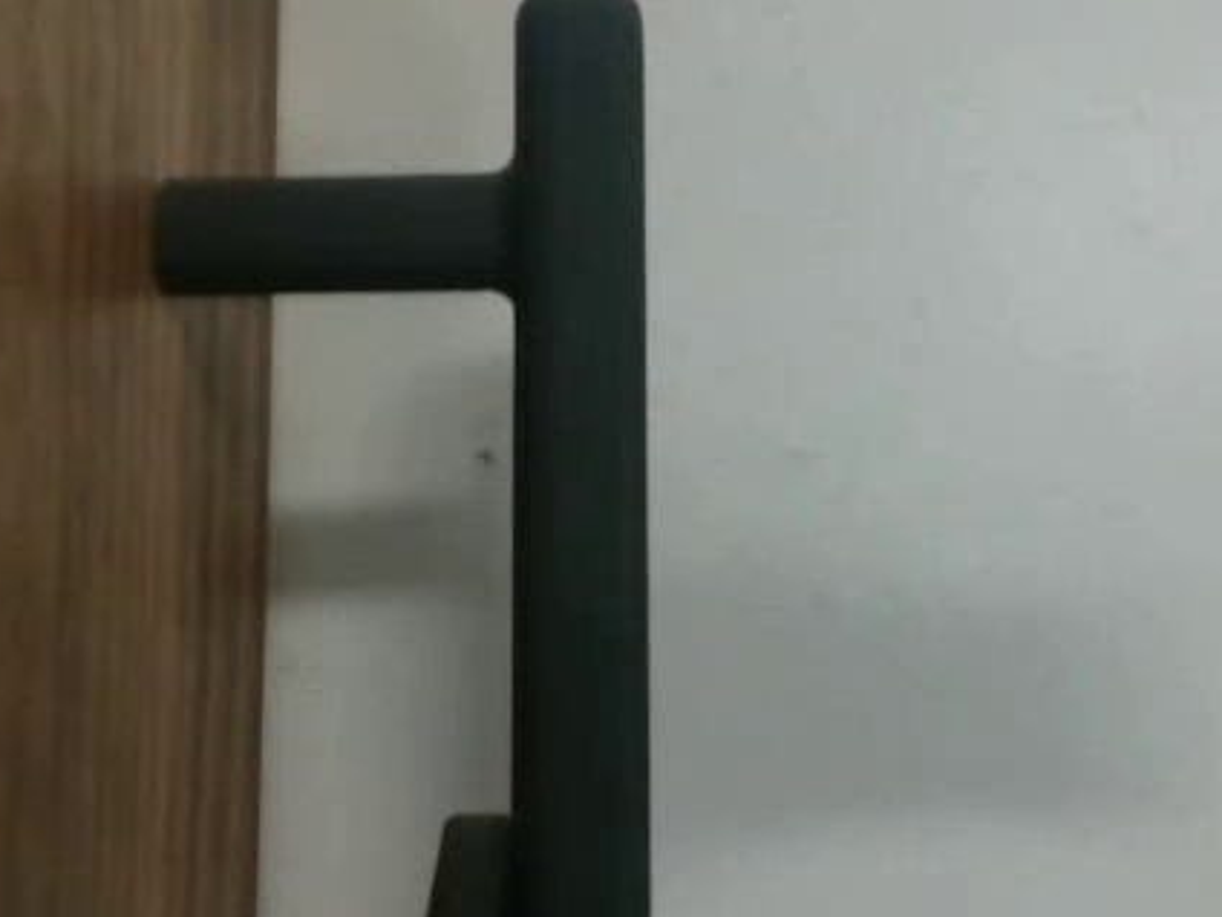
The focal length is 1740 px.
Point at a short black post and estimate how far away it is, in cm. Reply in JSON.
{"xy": [327, 235], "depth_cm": 17.3}
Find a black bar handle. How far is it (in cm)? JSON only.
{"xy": [580, 526], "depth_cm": 15.1}
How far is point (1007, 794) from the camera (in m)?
0.252
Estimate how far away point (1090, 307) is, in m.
0.262
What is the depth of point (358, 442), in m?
0.266
